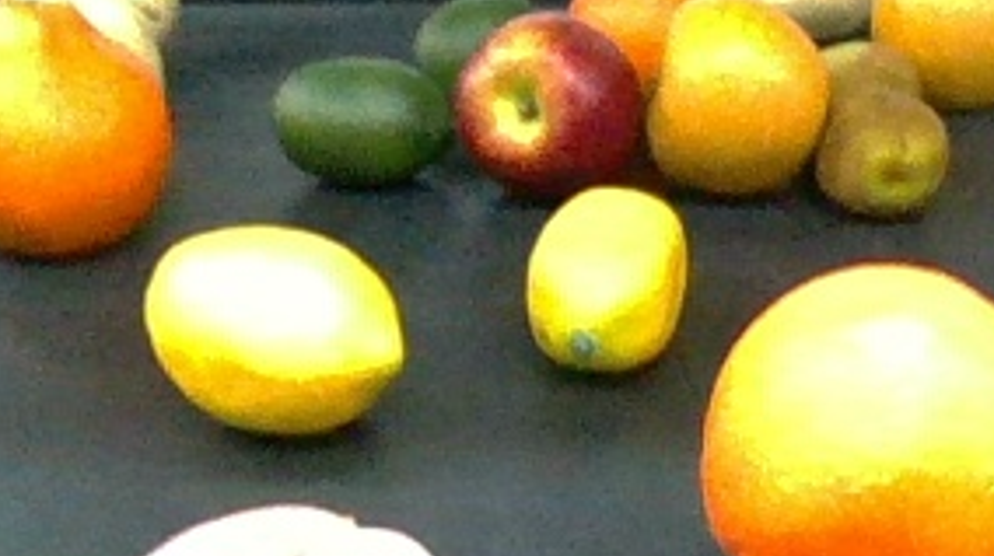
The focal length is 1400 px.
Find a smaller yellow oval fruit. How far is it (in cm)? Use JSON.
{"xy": [610, 278], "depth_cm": 47.0}
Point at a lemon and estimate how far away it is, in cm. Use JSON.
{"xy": [274, 326], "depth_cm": 42.4}
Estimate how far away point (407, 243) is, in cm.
57.0
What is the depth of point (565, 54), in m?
0.59
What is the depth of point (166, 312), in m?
0.43
